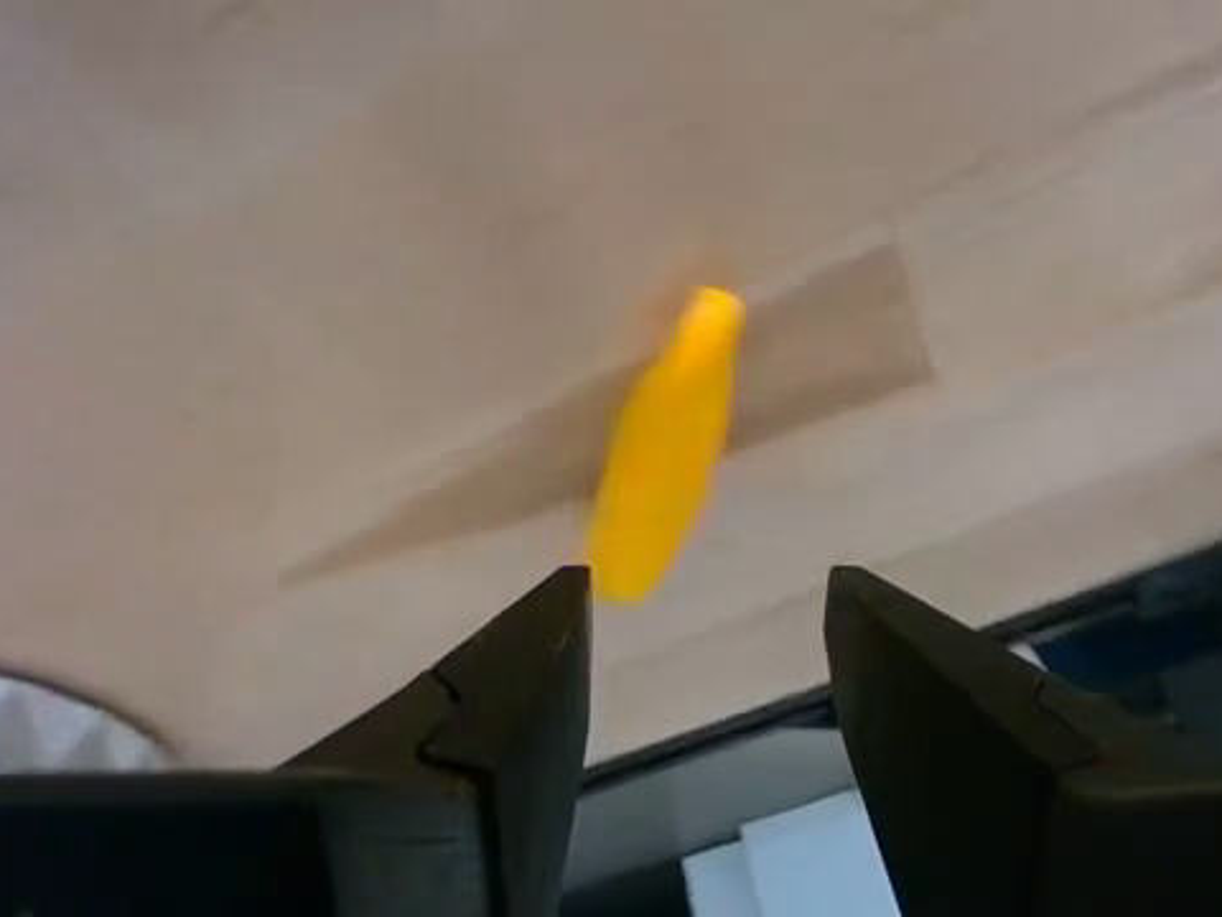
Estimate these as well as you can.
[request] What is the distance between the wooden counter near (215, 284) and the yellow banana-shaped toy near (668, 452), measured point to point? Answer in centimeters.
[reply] 6.5 cm
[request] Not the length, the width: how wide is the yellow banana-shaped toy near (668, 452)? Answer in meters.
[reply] 0.017 m
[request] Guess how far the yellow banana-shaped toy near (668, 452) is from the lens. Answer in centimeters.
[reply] 12.4 cm
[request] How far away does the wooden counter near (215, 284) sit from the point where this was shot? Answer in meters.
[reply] 0.104 m
